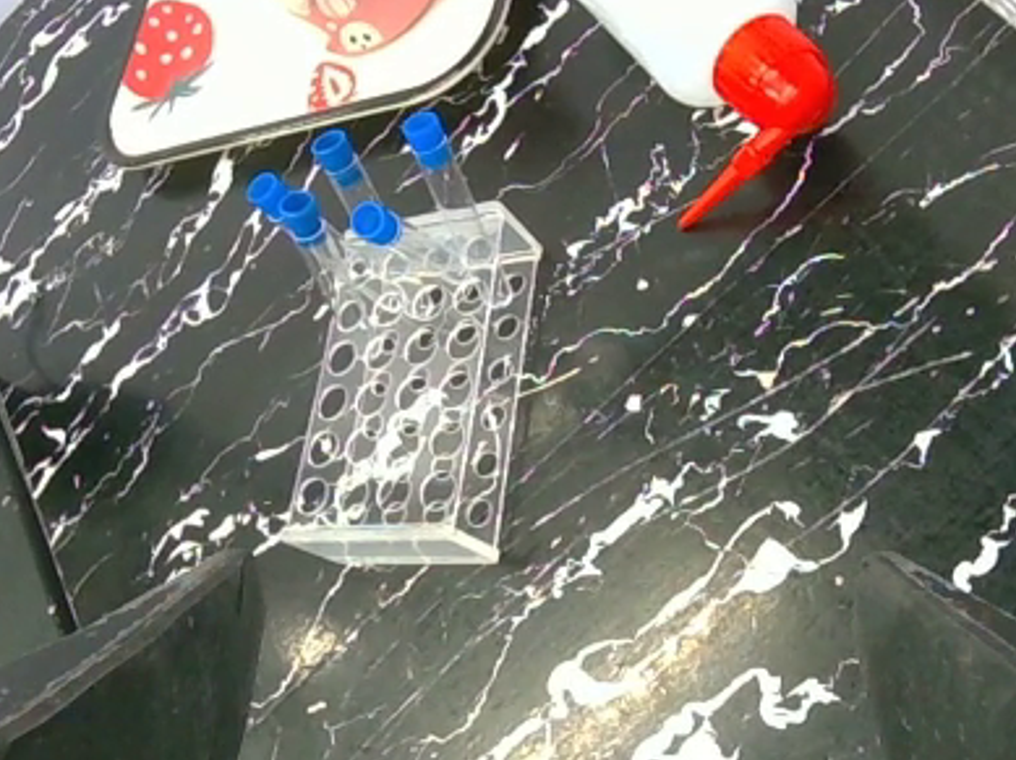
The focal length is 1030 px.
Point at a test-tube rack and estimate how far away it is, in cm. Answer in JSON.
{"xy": [403, 476], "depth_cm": 40.3}
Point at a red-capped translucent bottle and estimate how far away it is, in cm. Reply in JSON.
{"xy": [698, 1], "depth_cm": 35.6}
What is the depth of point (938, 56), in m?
0.36
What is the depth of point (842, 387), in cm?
33.5
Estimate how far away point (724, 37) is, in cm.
35.3
